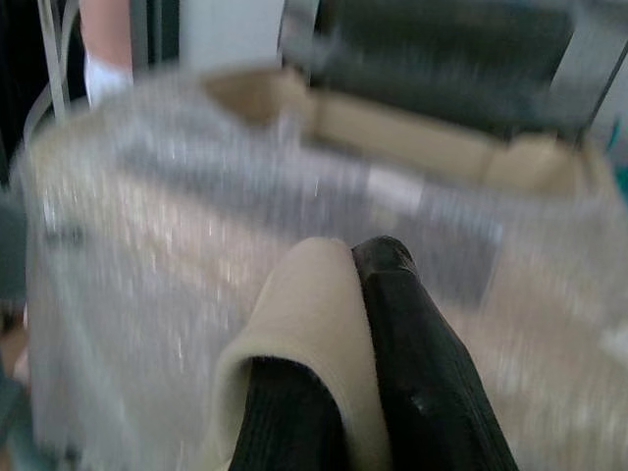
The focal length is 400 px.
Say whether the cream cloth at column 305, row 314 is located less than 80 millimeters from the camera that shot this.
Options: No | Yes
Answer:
Yes
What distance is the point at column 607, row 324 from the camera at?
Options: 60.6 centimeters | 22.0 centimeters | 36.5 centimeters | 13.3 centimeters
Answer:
22.0 centimeters
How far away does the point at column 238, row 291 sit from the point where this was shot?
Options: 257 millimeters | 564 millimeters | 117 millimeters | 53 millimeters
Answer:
257 millimeters
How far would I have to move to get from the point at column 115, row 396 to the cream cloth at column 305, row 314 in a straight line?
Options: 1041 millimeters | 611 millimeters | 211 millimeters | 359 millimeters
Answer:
359 millimeters
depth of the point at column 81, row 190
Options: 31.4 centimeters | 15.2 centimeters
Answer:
31.4 centimeters
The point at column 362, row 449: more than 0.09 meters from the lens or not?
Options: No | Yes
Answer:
No
